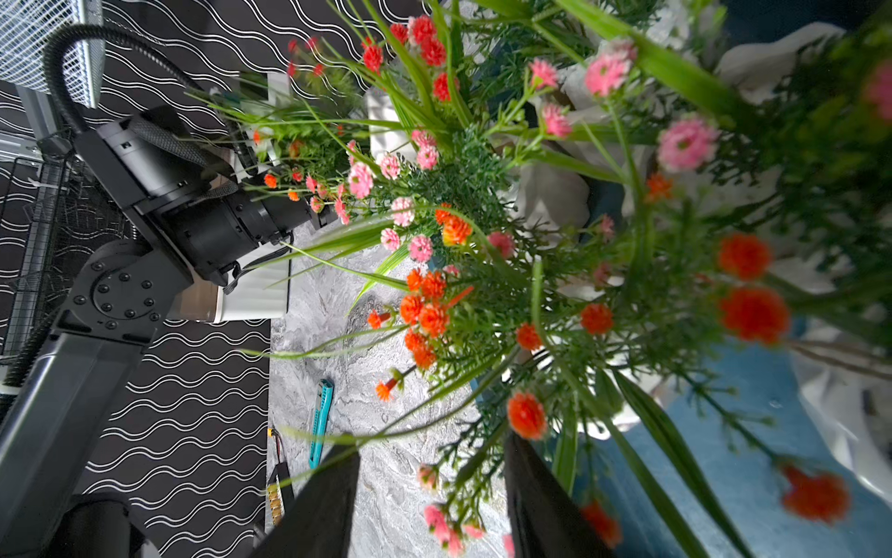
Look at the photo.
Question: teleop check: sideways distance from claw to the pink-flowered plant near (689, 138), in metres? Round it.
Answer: 0.06 metres to the right.

